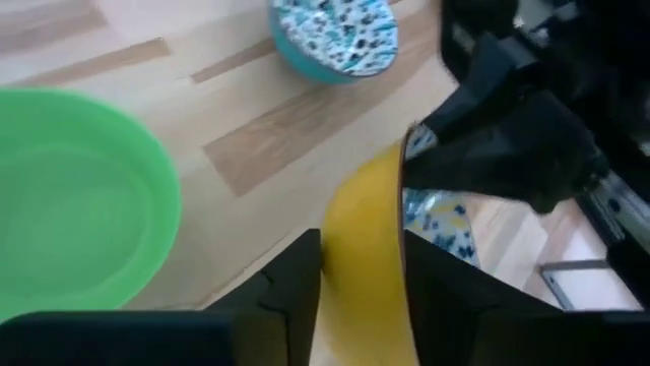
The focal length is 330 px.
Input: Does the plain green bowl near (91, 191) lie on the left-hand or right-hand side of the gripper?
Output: left
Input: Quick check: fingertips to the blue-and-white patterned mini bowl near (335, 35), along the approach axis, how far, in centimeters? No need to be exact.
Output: 25 centimeters
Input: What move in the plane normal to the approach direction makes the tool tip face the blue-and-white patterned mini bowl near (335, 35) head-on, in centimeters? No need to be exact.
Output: left by 0 centimeters, up by 8 centimeters
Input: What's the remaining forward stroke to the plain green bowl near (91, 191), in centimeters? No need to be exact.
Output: 9 centimeters
